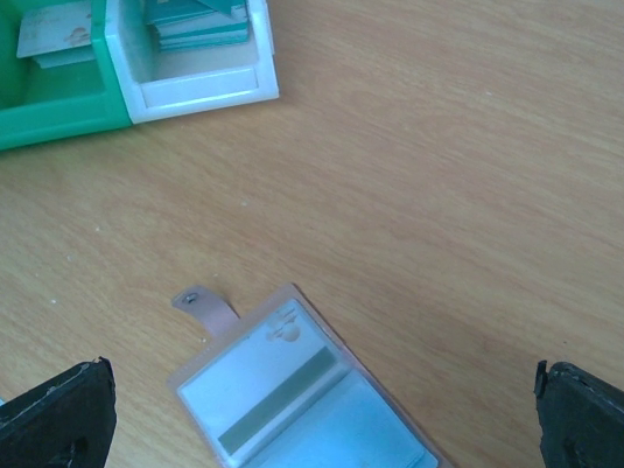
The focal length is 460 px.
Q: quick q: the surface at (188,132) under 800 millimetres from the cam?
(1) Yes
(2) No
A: (1)
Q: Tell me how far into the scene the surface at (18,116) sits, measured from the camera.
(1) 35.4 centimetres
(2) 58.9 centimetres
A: (1)
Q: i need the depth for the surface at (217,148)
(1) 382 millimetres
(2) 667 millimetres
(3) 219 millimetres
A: (1)
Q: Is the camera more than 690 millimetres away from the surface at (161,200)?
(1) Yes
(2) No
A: (2)
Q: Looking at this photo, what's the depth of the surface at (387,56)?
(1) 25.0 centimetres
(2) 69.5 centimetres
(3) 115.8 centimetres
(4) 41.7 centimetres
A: (4)
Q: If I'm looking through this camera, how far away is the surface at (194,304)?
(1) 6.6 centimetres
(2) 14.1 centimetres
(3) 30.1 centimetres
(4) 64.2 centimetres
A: (3)
